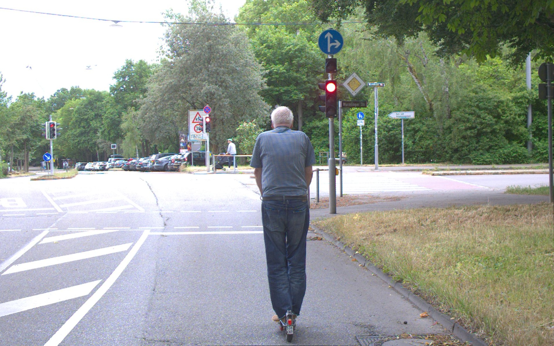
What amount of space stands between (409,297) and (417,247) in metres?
2.44

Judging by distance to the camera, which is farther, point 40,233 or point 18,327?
point 40,233

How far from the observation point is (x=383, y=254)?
42.9 feet

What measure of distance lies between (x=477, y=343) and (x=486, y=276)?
224cm

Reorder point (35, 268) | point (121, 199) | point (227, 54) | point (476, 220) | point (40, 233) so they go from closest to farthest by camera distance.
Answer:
1. point (35, 268)
2. point (476, 220)
3. point (40, 233)
4. point (121, 199)
5. point (227, 54)

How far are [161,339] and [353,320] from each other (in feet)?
6.39

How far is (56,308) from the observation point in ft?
32.0

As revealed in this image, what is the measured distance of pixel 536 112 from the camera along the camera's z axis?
2124 inches

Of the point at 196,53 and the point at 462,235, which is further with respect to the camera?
the point at 196,53

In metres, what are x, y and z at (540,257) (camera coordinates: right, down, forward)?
(2.91, 0.96, 10.85)

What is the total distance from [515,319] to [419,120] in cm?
4841

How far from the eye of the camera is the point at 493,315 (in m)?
7.88

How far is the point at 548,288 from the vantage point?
8.74 m

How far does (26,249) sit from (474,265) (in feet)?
26.8

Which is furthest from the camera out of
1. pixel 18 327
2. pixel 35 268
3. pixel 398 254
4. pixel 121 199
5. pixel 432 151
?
pixel 432 151

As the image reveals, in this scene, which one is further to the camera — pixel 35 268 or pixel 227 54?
pixel 227 54

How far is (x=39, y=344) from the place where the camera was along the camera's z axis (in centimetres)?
796

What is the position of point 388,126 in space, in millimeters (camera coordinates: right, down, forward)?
(6286, -2373, 54629)

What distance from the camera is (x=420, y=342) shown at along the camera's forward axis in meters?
8.09

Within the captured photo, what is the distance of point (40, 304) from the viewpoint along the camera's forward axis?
33.1 ft

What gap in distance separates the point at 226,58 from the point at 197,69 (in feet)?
11.2

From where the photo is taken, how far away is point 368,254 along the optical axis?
1404 cm

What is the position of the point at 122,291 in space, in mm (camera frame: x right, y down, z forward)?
(-1734, 1378, 11225)
